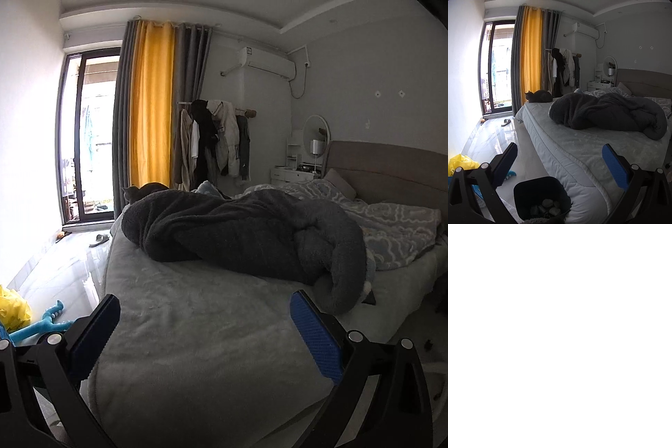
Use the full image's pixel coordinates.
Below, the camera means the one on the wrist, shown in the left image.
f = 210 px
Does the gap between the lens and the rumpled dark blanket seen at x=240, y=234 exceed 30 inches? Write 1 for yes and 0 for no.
0
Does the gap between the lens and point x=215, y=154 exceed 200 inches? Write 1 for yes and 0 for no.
0
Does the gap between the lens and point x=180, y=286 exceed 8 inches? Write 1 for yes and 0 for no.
1
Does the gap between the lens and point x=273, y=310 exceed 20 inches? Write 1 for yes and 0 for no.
0
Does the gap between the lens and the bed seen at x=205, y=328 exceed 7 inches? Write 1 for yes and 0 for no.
1
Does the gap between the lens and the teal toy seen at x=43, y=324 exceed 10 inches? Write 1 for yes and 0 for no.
1
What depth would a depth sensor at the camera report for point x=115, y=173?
roughly 75.2 inches
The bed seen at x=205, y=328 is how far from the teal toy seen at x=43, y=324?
roughly 36.5 inches
